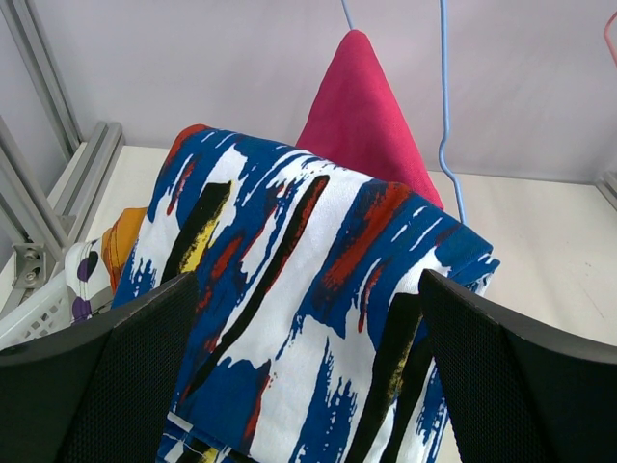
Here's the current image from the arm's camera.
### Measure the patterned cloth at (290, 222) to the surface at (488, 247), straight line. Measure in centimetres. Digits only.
12.6

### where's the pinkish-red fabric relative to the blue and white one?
It's behind the blue and white fabric, with its peak sticking up above it.

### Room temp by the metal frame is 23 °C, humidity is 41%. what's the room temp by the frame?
23 °C

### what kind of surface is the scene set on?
A plain white tabletop

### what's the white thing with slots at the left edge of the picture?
It looks like part of a white plastic basket.

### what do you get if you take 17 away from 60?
60 minus 17 is 43.

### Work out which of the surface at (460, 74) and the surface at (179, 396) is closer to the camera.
surface at (179, 396)

